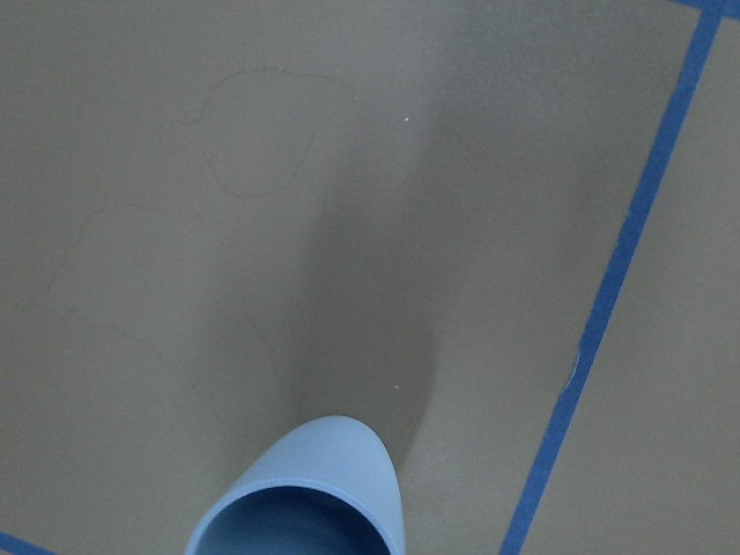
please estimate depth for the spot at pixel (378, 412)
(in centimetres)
about 28.6 centimetres

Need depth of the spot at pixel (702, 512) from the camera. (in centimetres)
about 27.6 centimetres

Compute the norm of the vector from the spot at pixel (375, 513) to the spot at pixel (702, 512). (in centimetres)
about 19.9 centimetres

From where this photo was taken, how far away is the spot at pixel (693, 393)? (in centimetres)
about 27.2 centimetres

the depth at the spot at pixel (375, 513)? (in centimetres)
about 18.3 centimetres

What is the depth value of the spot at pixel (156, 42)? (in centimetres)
about 28.3 centimetres

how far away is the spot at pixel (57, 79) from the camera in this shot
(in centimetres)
about 28.9 centimetres

